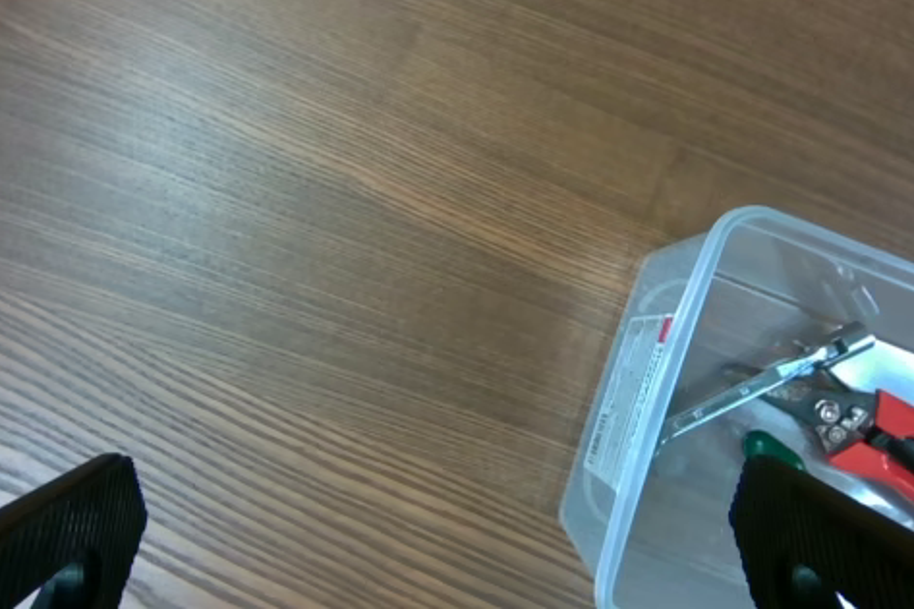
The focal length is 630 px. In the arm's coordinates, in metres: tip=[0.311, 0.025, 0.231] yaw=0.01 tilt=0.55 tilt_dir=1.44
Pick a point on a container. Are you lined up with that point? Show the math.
Container: at (748, 289)
Where the gripper would land: (401, 366)
Gap right in the picture ≈ 0.198 m
Gap up in the picture ≈ 0.045 m
Picture right, in the arm's axes = (cos(yaw), sin(yaw)) = (cos(0.01), sin(0.01)) = (1.000, 0.010)
Picture up, in the arm's axes = (-sin(yaw), cos(yaw)) = (-0.010, 1.000)
Move = gap right * picture right + gap up * picture up = 0.198 * (1.000, 0.010) + 0.045 * (-0.010, 1.000) = (0.198, 0.047) m
Target = tip + move = (0.311, 0.025) + (0.198, 0.047) = (0.509, 0.072) m
Length of the move = sqrt(0.198^2 + 0.047^2) = 0.204 m
Lined up (within 0.02 m)? 0.204 >= 0.02, so no
